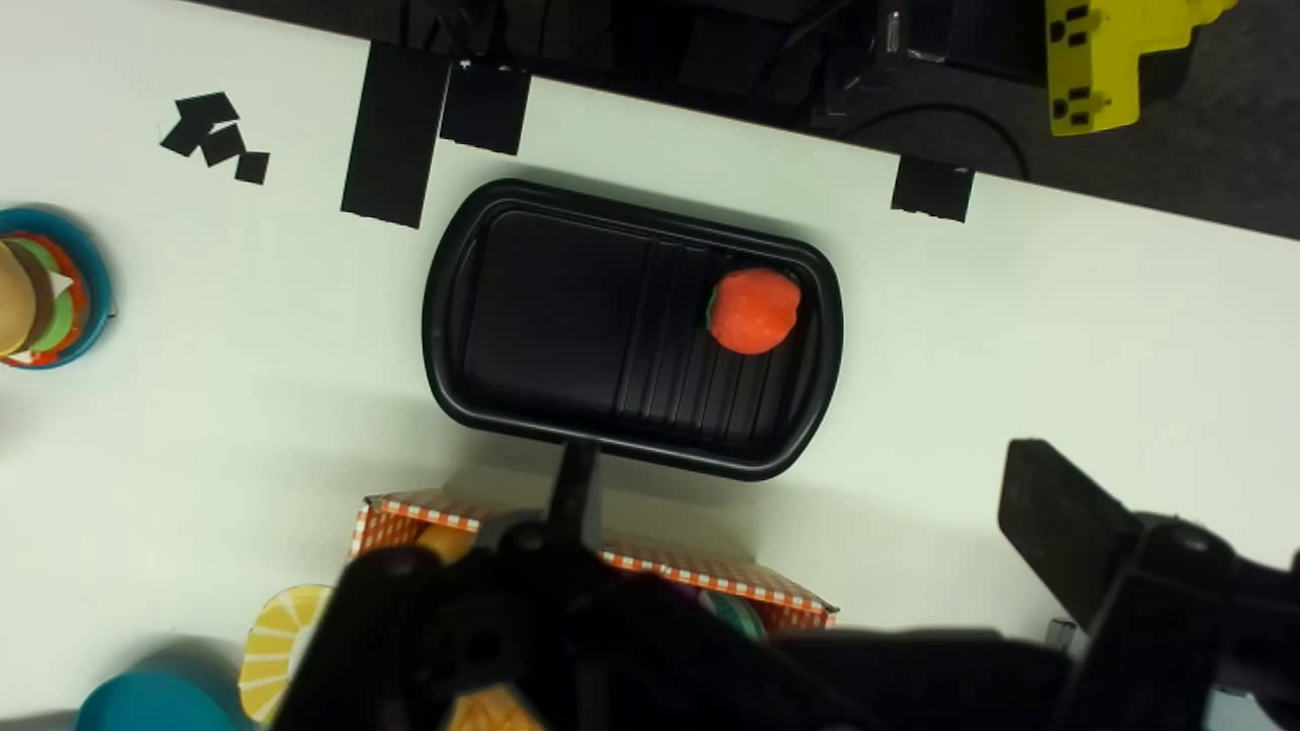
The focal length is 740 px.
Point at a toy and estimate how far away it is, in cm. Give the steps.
Location: (755, 312)
Endpoints: (708, 302), (797, 320)
Apparent size = sqrt((797 - 708)^2 + (320 - 302)^2) = 91 px
True size ≈ 5.3 cm
Distance from the camera = focal length * true size / apparent size = 740 * 5.3 / 91 = 43.1 cm
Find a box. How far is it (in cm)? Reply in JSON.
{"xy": [731, 587], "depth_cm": 39.8}
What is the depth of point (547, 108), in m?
0.47
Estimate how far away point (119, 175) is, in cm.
47.1
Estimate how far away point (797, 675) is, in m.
0.08
